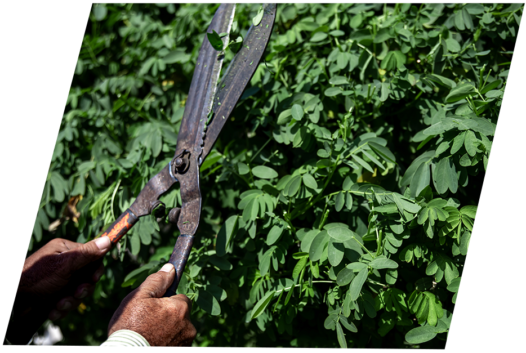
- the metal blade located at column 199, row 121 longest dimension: 29.8cm.
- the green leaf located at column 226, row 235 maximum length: 5.6cm.
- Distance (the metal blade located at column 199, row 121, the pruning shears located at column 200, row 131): 1.5cm.
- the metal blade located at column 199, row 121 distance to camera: 54.0cm.
